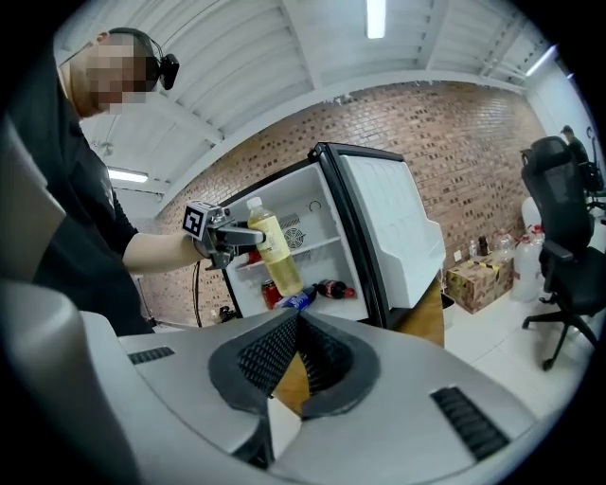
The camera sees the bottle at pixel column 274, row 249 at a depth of 27 centimeters.
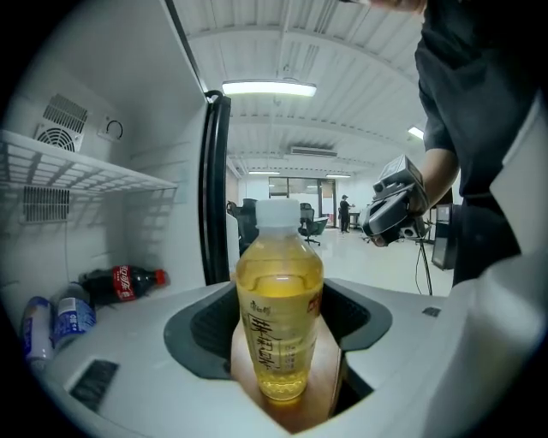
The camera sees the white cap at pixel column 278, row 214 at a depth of 9 centimeters.
